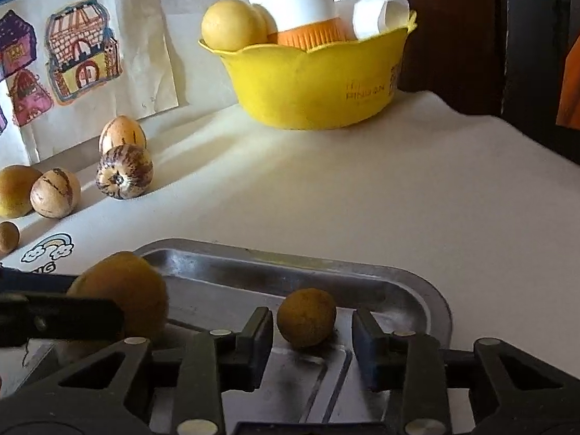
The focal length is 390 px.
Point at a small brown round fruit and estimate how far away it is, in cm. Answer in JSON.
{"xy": [306, 317], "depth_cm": 16.8}
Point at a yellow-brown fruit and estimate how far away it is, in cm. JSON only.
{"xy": [10, 189], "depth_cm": 29.7}
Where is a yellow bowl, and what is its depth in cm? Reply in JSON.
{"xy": [308, 94], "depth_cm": 32.3}
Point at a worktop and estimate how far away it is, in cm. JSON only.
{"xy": [412, 203], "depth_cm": 26.7}
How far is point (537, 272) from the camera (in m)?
0.201
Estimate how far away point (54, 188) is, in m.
0.288
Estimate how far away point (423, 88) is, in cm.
45.1
